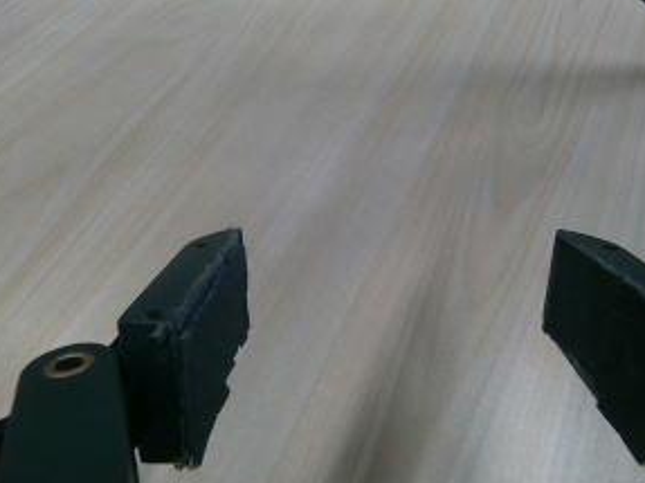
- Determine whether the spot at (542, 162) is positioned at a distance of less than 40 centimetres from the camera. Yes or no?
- Yes.
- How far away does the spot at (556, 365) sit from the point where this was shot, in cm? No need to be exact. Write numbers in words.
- Sixteen centimetres.
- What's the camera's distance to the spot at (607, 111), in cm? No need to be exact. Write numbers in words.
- Twenty-one centimetres.
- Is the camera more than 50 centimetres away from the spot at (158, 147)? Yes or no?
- No.
